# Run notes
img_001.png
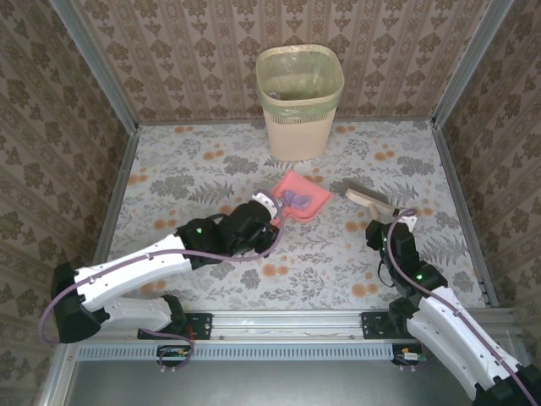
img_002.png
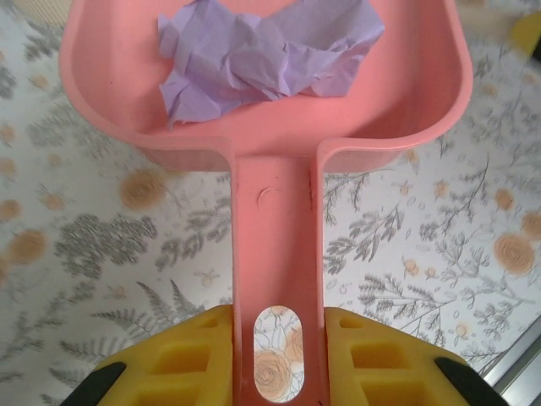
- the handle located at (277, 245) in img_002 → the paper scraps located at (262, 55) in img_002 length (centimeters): 8.7
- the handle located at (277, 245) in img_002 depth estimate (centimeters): 8.9
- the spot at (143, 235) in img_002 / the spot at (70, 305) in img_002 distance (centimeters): 8.0
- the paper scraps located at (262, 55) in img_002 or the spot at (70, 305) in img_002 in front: paper scraps located at (262, 55) in img_002
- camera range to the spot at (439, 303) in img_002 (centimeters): 29.6
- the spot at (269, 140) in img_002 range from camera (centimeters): 13.4
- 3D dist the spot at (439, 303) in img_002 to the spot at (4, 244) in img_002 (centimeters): 38.6
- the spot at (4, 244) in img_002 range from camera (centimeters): 28.0
